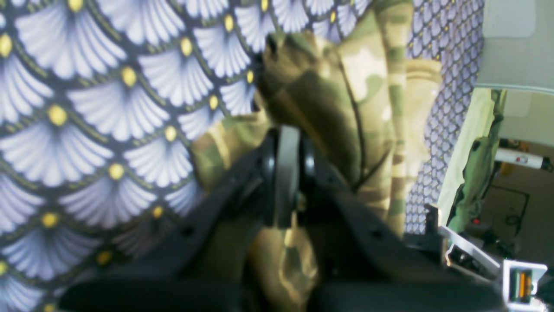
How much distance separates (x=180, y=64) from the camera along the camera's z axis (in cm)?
10.8

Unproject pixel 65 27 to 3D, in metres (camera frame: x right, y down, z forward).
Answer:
(-0.075, -0.045, 0.080)

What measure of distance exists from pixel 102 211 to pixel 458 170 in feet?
2.41

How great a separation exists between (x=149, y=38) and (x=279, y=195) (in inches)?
3.38

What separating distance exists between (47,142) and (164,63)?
53mm

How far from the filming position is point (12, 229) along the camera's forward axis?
0.08 metres

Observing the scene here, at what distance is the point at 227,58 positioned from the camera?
0.399 ft

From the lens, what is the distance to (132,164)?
4.12 inches

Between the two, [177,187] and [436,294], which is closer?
[436,294]

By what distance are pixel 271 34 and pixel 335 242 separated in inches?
4.61

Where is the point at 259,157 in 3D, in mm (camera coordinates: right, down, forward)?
(-9, -1, 99)

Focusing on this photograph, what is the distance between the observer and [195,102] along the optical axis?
0.12 metres

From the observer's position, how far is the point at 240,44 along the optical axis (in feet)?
0.41

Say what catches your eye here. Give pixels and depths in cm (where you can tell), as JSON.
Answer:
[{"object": "patterned cloth", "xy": [87, 108], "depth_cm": 8.9}, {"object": "T-shirt", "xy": [346, 99]}]

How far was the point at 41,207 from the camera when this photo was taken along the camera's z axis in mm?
87

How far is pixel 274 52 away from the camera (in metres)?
0.14

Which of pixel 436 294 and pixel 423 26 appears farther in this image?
pixel 423 26
